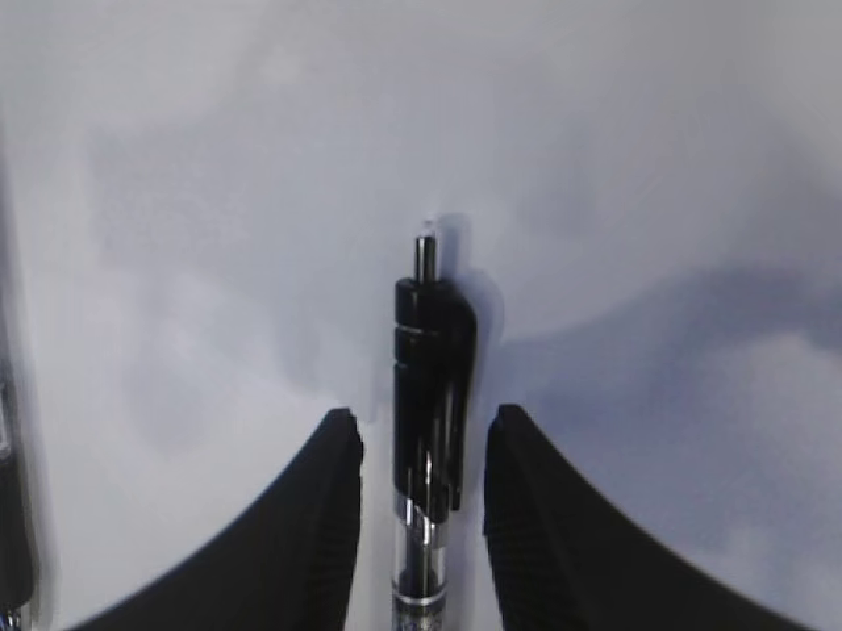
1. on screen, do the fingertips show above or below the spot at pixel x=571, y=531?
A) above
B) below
A
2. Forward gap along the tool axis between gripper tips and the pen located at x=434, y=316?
0.8 centimeters
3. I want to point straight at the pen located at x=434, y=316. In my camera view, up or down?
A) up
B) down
A
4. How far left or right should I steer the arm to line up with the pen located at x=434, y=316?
right by 0.4 centimeters
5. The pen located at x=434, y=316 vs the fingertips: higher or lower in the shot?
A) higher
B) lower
A
